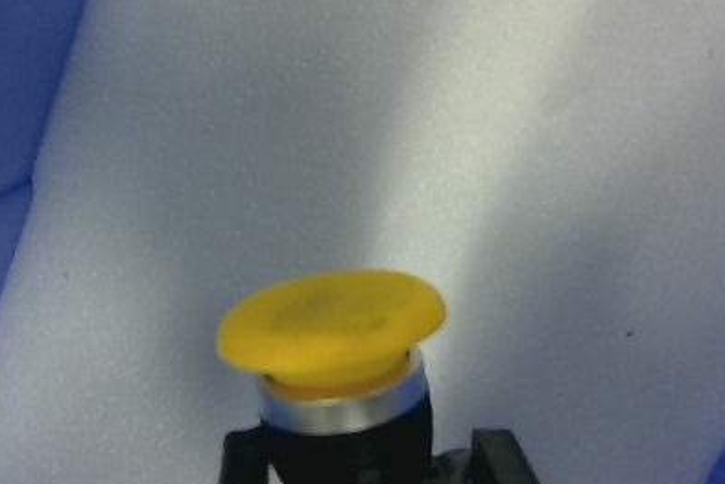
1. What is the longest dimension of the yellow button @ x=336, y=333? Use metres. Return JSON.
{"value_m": 0.04}
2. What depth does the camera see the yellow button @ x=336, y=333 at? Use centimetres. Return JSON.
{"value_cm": 15}
